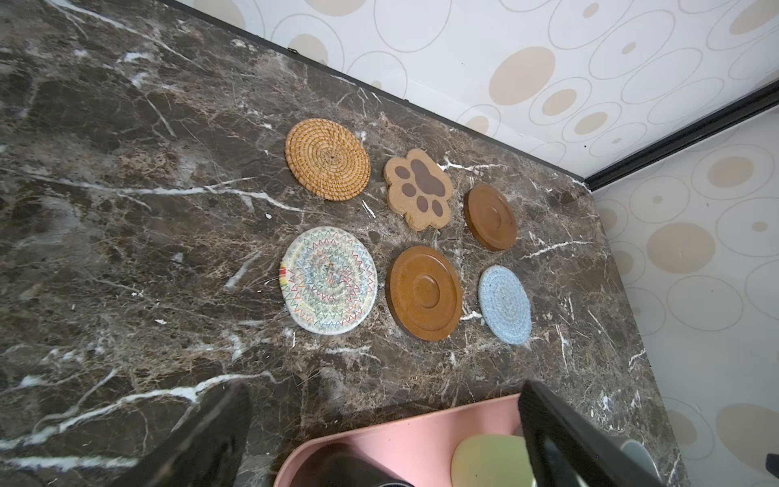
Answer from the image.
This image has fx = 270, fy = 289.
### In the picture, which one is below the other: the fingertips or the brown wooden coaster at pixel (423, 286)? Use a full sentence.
In the picture, the fingertips are below the brown wooden coaster at pixel (423, 286).

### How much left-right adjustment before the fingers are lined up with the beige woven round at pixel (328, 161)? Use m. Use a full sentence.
The horizontal offset in the image from the tool tip to the beige woven round at pixel (328, 161) is 0.066 m left.

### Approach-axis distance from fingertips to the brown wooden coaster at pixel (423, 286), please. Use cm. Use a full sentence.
Looking down the gripper's axis, the fingertips are behind the brown wooden coaster at pixel (423, 286) by 22.0 cm.

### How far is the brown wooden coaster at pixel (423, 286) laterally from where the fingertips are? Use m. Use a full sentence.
Relative to the jaws, the side-to-side position of the brown wooden coaster at pixel (423, 286) is 0.049 m right.

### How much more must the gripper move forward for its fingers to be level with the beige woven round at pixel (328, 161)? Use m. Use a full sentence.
Measured along the approach axis, the fingertips are short of the beige woven round at pixel (328, 161) by 0.278 m.

